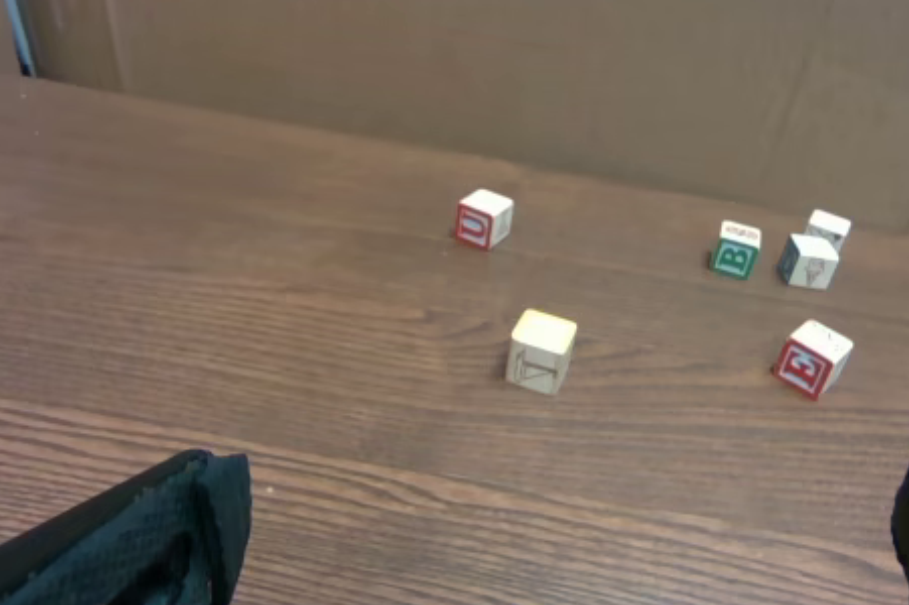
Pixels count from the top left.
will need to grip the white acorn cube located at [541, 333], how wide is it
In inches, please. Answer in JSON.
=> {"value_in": 1.2}
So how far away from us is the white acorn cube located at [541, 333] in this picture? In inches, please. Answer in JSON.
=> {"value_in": 13.8}
